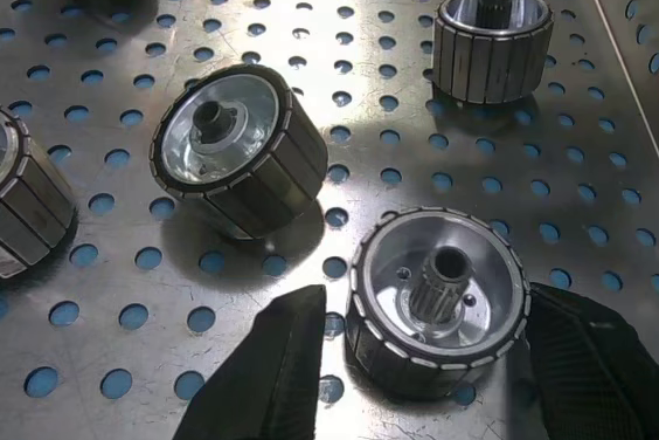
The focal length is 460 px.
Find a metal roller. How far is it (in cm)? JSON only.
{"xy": [438, 304], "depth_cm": 9.7}
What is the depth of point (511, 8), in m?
0.139
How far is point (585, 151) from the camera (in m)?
0.144
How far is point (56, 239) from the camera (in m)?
0.105
